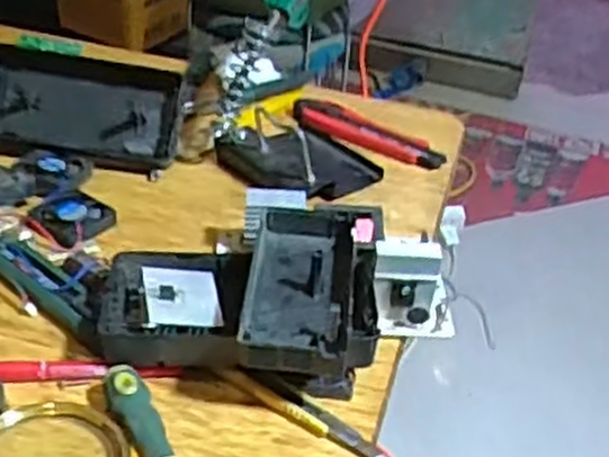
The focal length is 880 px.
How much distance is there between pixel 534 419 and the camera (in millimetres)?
1234

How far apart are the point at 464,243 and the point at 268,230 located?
3.342ft

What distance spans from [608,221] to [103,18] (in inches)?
39.57

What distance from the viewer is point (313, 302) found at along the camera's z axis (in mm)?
541

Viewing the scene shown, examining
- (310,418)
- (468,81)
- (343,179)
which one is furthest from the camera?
(468,81)

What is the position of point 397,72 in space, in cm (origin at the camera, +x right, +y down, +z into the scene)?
(21.5, -35.9, 202.3)

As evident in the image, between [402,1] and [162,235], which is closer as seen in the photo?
[162,235]

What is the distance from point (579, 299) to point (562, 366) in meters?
0.170

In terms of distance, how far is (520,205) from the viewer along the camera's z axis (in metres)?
1.679

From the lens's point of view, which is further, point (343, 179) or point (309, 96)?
point (309, 96)

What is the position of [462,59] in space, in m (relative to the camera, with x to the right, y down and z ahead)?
(0.354, -0.380, 1.974)

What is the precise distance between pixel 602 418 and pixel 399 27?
1.106m

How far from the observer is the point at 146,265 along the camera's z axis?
569mm

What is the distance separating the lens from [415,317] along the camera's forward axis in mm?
588

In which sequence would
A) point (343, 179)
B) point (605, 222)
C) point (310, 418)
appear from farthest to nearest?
point (605, 222)
point (343, 179)
point (310, 418)

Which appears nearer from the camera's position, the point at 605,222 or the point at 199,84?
the point at 199,84

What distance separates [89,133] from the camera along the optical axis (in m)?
0.740

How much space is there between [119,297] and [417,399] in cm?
86.5

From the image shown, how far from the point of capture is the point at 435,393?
1330 millimetres

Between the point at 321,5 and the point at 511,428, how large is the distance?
0.734 m

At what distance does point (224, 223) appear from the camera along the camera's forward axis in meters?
0.684

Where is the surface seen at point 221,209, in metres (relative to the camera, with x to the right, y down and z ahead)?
(-0.066, -0.015, 0.701)

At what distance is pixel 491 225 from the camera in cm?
161.6
